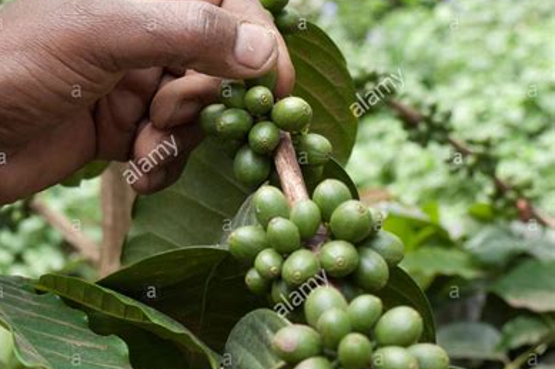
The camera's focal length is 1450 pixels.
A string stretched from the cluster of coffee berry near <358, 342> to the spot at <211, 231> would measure 17.8 centimetres.
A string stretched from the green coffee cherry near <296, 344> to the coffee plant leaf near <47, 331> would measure 10.0 centimetres.
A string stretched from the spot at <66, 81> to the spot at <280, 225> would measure 12.0 centimetres.
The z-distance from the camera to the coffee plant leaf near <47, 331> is 49.0 centimetres.
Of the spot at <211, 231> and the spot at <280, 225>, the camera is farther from the spot at <211, 231>.
